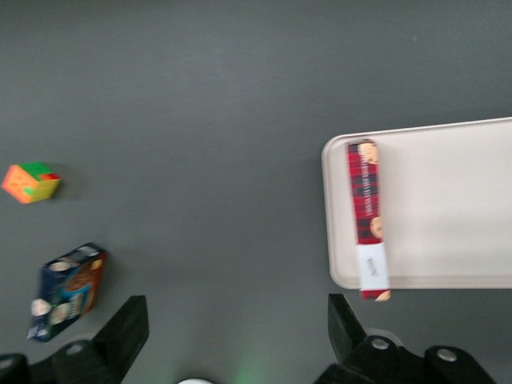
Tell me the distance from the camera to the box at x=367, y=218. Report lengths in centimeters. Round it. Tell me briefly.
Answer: The box at x=367, y=218 sits about 44 cm away.
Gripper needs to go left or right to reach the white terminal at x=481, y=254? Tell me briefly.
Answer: This photo doesn't show any white terminal.
